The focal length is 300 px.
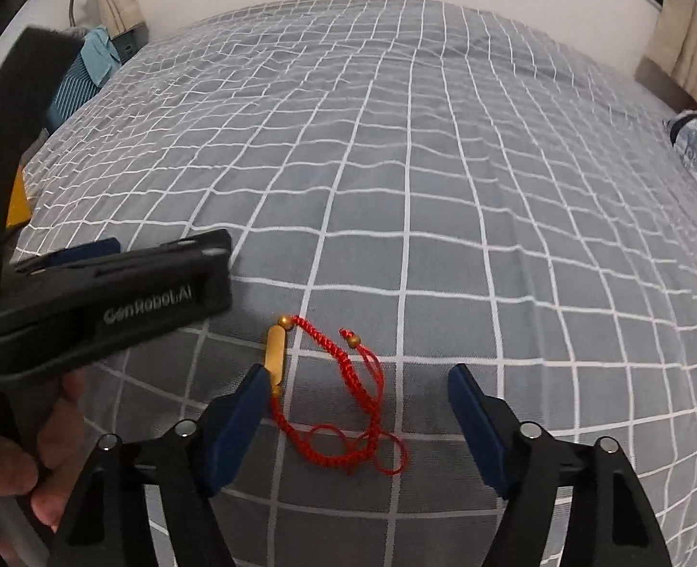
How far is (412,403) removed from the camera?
0.398 feet

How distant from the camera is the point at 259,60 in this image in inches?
16.20

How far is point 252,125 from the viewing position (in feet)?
0.884

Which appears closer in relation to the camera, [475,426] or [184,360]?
[475,426]

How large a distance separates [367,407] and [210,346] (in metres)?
0.081

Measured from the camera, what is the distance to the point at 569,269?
15.8 centimetres

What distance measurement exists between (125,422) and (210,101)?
0.404 metres

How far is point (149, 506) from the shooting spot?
0.297ft

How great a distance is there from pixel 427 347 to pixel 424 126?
8.85 inches

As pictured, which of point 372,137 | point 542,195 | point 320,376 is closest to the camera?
point 320,376

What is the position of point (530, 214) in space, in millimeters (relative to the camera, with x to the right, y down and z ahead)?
(134, -52, 187)

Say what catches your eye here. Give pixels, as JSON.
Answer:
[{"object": "red bracelet", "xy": [335, 395]}]

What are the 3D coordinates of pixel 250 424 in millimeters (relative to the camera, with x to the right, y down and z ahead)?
(-33, 47, 88)

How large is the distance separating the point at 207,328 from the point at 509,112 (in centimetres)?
40.3

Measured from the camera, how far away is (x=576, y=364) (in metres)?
0.122

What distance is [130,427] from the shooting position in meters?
0.111

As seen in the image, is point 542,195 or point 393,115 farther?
point 393,115

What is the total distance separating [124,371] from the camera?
5.00 inches
